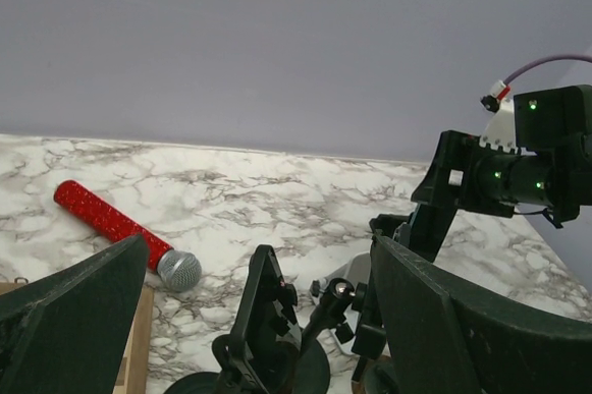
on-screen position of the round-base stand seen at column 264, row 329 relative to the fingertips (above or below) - below
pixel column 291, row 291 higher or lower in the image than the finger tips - lower
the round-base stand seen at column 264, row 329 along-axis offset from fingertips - 0.014 meters
